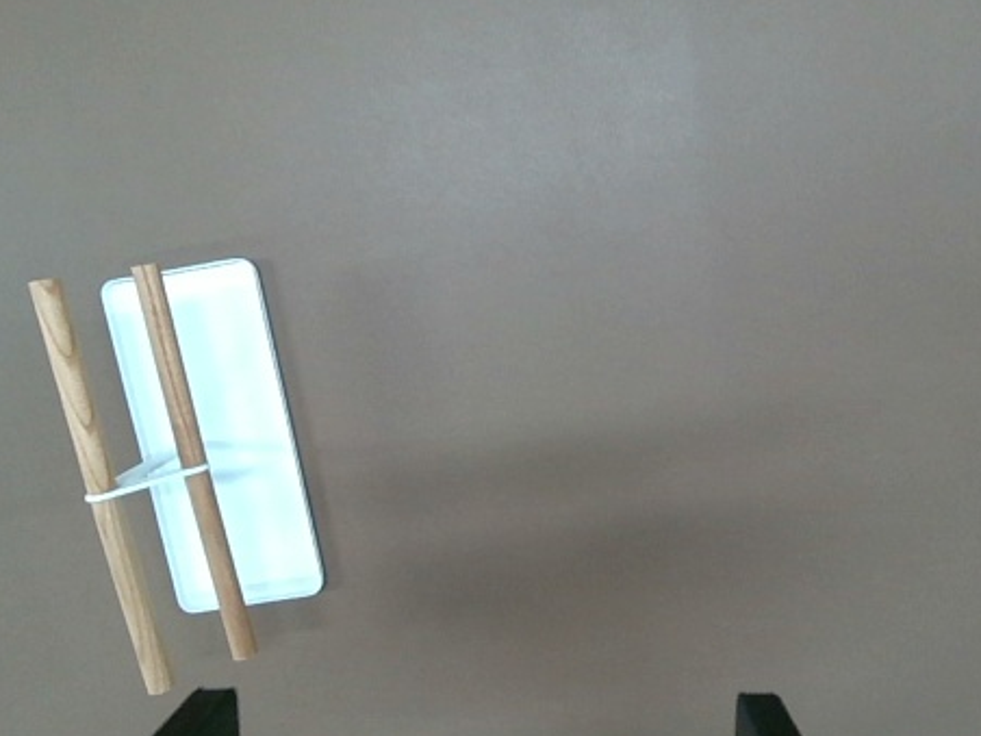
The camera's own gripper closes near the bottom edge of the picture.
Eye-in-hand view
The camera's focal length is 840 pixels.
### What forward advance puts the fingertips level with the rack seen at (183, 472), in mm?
320 millimeters.

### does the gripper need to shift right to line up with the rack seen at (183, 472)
No.

